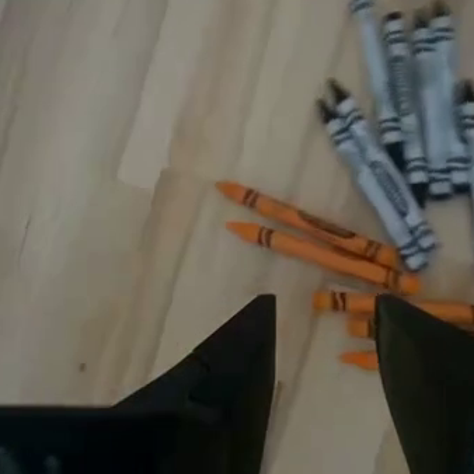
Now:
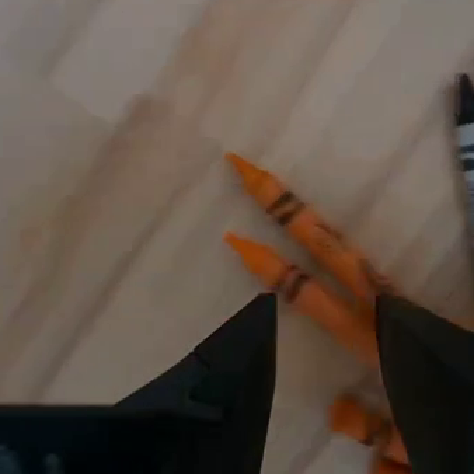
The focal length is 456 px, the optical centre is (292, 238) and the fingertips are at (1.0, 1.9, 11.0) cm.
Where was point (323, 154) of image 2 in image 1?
[262, 165]
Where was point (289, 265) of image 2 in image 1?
[261, 227]
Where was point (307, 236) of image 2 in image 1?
[267, 209]
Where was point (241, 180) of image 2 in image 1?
[224, 193]
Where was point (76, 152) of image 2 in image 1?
[137, 210]
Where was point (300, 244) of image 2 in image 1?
[265, 215]
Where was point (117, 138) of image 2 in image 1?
[155, 196]
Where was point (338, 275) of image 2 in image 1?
[289, 223]
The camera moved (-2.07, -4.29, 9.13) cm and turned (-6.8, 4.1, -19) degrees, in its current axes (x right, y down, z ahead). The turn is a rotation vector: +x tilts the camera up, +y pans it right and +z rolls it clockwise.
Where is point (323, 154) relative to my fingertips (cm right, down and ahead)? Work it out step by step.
Same point in image 1: (262, 165)
Lens distortion: small
Corrected for the turn = (262, 165) rotated by (6.8, -4.1, 19) degrees = (264, 97)
Parallax in x = 264 − 323 = -59 px
Pixels from centre = 264 − 292 = -28 px
Depth = (focal length × move right − pixels from centre × move ahead) ÷ parallax = (456 × (-2.07) − (-28) × 9.13) ÷ (-59) = (-943.92 − (-255.64)) ÷ (-59) = -688.28 ÷ (-59) = 11.7 cm
Right of the camera = (x − centre x) × depth ÷ focal length = (323 − 292) × 11.7 ÷ 456 = 0.8 cm
Down from the camera = (y − centre y) × depth ÷ focal length = (154 − 238) × 11.7 ÷ 456 = -2.2 cm
From the fingertips = (right, down, depth) − fingertips = (0.8, -2.2, 11.7) − (1.0, 1.9, 11.0) = (-0.2, -4.1, 0.7) cm
Between the fingers? no
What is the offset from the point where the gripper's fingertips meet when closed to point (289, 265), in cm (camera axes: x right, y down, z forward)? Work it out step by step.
Same point in image 1: (261, 227)
Lens distortion: small
Corrected for the turn = (261, 227) rotated by (6.8, -4.1, 19) degrees = (242, 158)
Parallax in y = 158 − 265 = -107 px
Pixels from centre = 158 − 238 = -80 px
Depth = (focal length × move down − pixels from centre × move ahead) ÷ parallax = (456 × (-4.29) − (-80) × 9.13) ÷ (-107) = (-1956.24 − (-730.4)) ÷ (-107) = -1225.84 ÷ (-107) = 11.5 cm
Right of the camera = (x − centre x) × depth ÷ focal length = (289 − 292) × 11.5 ÷ 456 = -0.1 cm
Down from the camera = (y − centre y) × depth ÷ focal length = (265 − 238) × 11.5 ÷ 456 = 0.7 cm
From the fingertips = (right, down, depth) − fingertips = (-0.1, 0.7, 11.5) − (1.0, 1.9, 11.0) = (-1.1, -1.2, 0.5) cm
Between the fingers? maybe
